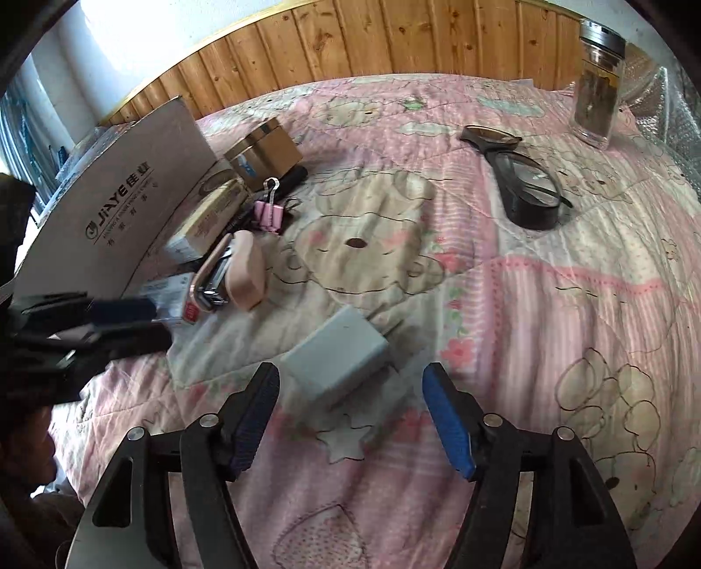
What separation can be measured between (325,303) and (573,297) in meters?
0.148

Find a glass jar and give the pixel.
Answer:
(598, 79)

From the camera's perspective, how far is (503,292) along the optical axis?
0.131 m

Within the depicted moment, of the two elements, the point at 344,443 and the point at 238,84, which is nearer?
the point at 344,443

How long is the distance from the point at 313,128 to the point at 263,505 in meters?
0.346

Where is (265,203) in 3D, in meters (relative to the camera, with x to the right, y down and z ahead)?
(-0.065, -0.069, 0.195)

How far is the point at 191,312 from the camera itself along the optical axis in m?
0.160

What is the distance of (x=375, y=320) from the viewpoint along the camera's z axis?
0.458 ft

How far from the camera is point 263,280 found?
16.2 centimetres

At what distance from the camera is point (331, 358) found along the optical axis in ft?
0.375

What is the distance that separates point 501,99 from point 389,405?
402 mm

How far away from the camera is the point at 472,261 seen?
14.5 cm

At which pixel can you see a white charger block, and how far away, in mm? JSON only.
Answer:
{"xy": [339, 357], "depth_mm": 114}

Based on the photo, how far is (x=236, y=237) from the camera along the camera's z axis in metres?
0.172

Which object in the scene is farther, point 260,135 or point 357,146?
point 357,146

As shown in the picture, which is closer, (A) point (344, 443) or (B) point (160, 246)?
(A) point (344, 443)

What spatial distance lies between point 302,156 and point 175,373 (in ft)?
0.690

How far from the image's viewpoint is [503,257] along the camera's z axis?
14.2cm

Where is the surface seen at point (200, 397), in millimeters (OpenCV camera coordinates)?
(-87, 62, 133)
